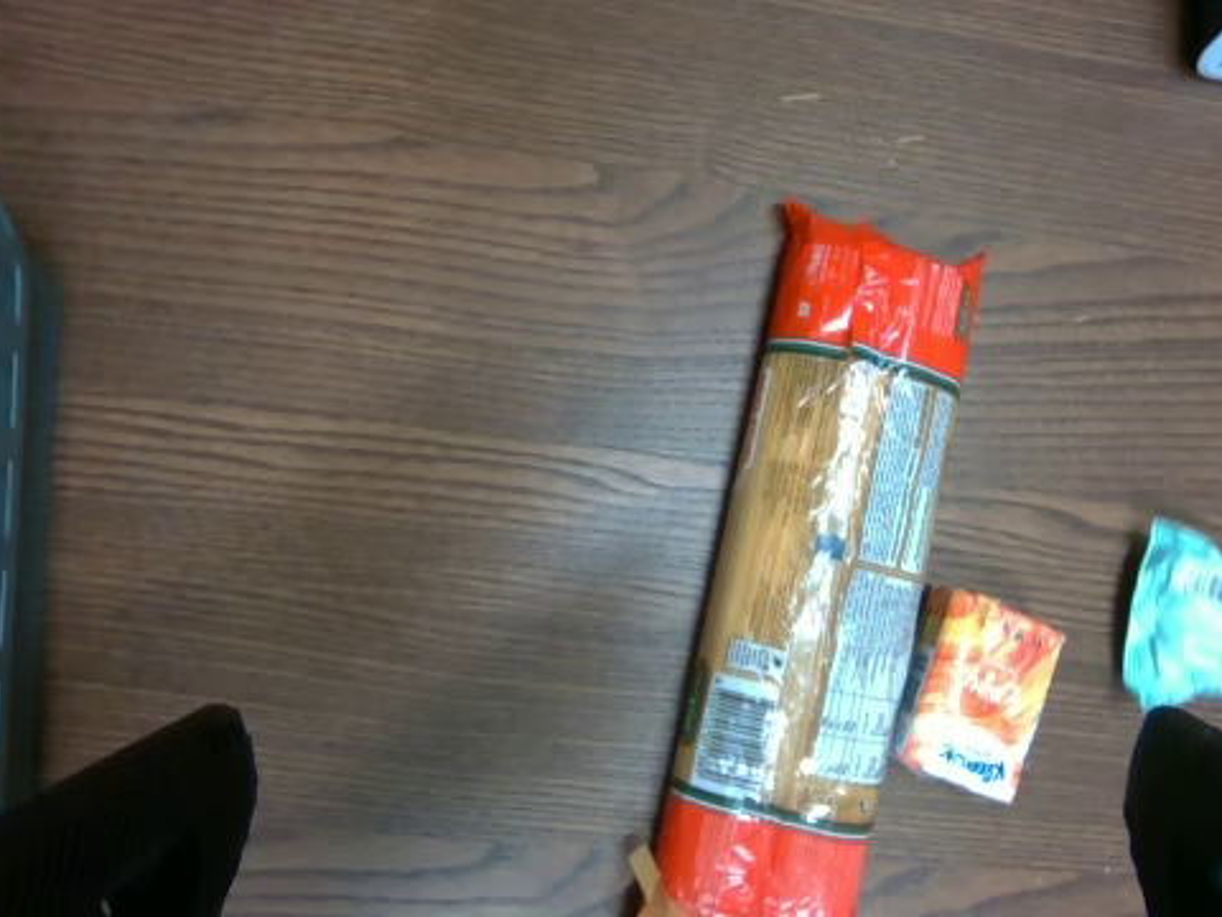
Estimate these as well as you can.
**For a 2 centimetres opening, is the small orange packet at x=989, y=650 narrow enough?**
No.

**How far off is the small orange packet at x=989, y=650 from whoever took this picture? Tell me briefly.**
I'd say 33.3 centimetres.

